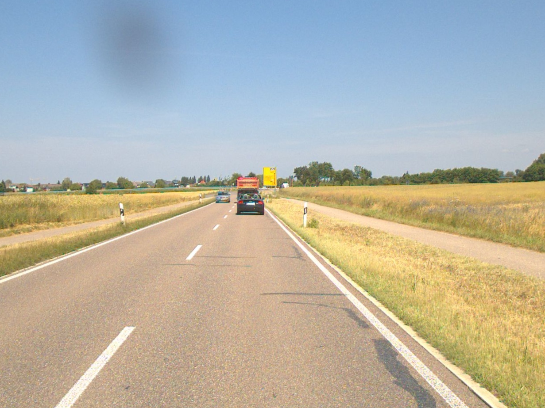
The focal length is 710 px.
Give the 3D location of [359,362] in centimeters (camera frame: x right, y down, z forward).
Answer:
(78, 135, 641)

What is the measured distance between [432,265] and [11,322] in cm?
929

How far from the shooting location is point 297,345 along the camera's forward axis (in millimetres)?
7083

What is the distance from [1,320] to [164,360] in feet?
9.23

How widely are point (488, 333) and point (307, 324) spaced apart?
6.56ft

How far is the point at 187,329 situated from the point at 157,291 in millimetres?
2944

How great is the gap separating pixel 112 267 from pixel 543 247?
481 inches

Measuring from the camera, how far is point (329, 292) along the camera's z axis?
10915 millimetres

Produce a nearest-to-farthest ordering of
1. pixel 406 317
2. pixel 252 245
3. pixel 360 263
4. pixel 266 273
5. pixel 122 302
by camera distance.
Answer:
pixel 406 317, pixel 122 302, pixel 266 273, pixel 360 263, pixel 252 245

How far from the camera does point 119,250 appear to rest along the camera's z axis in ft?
59.5

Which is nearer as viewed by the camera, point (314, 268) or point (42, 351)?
point (42, 351)

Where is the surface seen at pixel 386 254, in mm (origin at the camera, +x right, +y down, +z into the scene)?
(2742, 1154, 17199)

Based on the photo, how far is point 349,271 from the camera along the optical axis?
13.5m

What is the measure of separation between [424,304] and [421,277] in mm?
3340

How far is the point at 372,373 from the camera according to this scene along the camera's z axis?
607 centimetres

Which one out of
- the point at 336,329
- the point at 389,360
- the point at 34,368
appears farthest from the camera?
the point at 336,329

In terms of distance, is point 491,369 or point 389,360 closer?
point 491,369

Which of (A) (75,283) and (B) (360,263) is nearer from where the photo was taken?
(A) (75,283)

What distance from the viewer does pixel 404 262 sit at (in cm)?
1527

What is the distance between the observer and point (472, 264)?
49.0 feet

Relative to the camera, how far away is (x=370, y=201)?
55796 mm

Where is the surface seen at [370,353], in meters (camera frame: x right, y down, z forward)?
(0.93, 1.35, 6.79)

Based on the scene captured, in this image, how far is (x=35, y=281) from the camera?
11.9m
